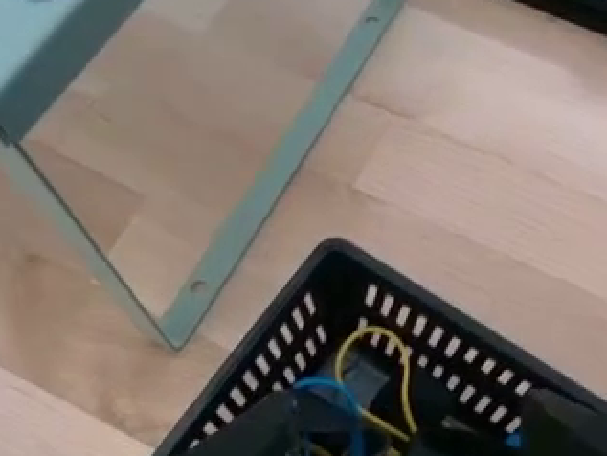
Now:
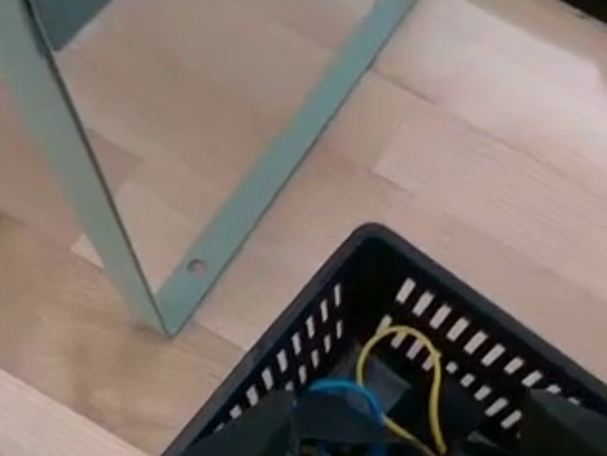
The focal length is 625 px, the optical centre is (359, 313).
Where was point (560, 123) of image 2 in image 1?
[531, 124]
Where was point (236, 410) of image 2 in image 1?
[224, 412]
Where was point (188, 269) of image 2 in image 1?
[191, 289]
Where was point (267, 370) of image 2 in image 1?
[247, 374]
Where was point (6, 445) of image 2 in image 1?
[44, 451]
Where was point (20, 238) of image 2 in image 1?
[48, 274]
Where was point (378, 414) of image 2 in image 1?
[354, 407]
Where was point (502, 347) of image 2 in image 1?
[458, 339]
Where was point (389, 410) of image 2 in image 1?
[370, 402]
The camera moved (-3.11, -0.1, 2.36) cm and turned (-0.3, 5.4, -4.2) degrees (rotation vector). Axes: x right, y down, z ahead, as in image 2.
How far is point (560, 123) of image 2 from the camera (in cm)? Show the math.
Same point in image 1: (531, 124)
Lens distortion: small
Without the rotation = (531, 124) rotated by (0.3, -5.4, 4.2) degrees = (482, 135)
Parallax in x = 482 - 560 = -78 px
Pixels from centre = 482 - 359 = 123 px
Depth = (focal length * move right - pixels from centre * move ahead) / parallax = (625 * (-3.11) - 123 * 2.36) / (-78) = (-1943.75 - 290.28) / (-78) = -2234.03 / (-78) = 28.6 cm
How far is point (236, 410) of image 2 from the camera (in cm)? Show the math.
Same point in image 1: (224, 412)
Lens distortion: small
Without the rotation = (224, 412) rotated by (0.3, -5.4, 4.2) degrees = (154, 399)
Parallax in x = 154 - 236 = -82 px
Pixels from centre = 154 - 359 = -205 px
Depth = (focal length * move right - pixels from centre * move ahead) / parallax = (625 * (-3.11) - (-205) * 2.36) / (-82) = (-1943.75 - (-483.8)) / (-82) = -1459.95 / (-82) = 17.8 cm
